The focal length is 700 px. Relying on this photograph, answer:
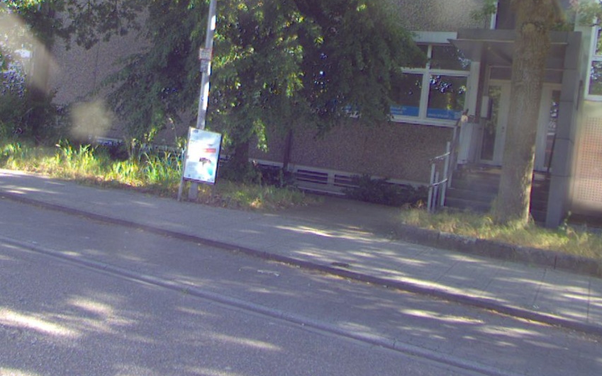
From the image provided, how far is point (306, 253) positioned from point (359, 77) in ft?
22.9

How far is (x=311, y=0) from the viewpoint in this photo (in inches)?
668

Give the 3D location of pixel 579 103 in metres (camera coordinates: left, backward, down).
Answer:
(-6.49, -18.03, -2.00)

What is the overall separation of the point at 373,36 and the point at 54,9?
1085 cm

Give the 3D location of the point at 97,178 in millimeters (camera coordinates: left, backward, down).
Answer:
(3829, -12803, -149)

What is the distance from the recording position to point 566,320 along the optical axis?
7.66 metres

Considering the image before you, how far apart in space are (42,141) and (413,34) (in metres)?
9.91

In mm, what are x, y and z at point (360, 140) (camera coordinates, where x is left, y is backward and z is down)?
(-1598, -20269, -1309)

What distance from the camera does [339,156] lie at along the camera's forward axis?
2050cm

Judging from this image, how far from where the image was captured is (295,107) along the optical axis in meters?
14.7

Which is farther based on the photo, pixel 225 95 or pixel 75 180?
pixel 225 95

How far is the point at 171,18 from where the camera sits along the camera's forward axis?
1404 cm

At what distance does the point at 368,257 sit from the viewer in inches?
370

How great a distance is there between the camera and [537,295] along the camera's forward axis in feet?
28.3

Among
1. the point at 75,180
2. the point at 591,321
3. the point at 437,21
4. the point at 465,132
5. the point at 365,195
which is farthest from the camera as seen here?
the point at 437,21

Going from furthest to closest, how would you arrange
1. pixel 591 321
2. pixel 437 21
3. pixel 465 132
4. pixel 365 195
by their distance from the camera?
1. pixel 437 21
2. pixel 365 195
3. pixel 465 132
4. pixel 591 321

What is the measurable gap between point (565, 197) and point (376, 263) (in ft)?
25.1

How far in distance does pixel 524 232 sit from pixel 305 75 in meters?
6.17

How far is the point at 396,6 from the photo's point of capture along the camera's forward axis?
19.8 metres

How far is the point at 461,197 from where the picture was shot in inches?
652

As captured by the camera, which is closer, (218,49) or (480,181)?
(218,49)

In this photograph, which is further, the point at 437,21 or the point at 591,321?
the point at 437,21

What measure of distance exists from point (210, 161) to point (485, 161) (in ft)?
32.7
